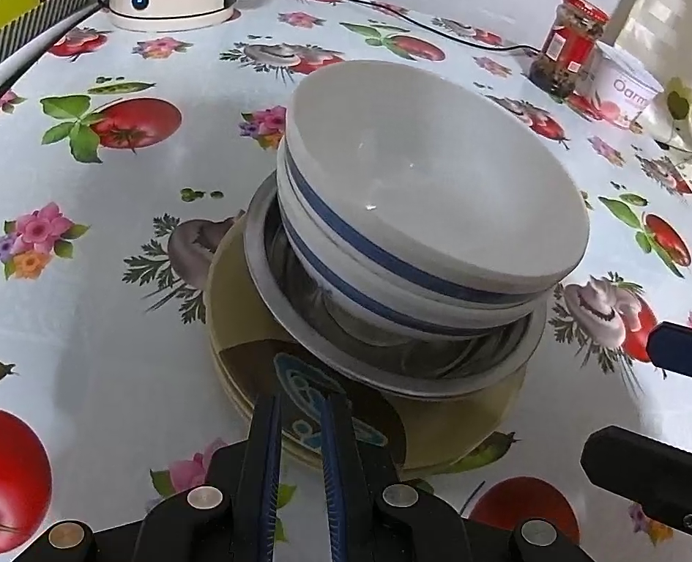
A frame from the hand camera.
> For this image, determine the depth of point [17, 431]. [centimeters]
15.0 cm
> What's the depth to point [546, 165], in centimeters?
16.4 cm
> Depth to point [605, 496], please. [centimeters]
19.7 cm
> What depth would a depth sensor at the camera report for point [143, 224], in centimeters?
23.3 cm
